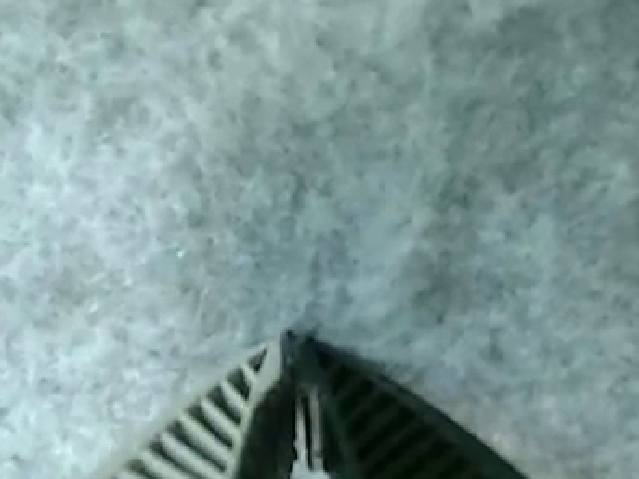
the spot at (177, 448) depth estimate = 11.6 cm
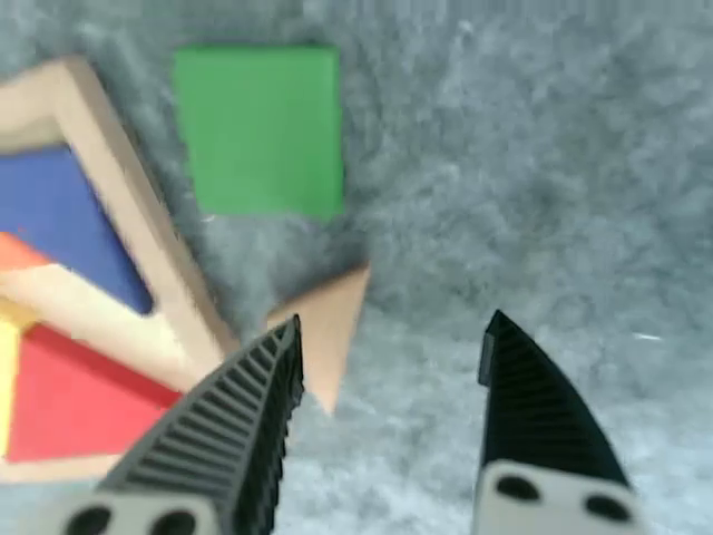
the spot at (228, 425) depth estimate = 9.1 cm
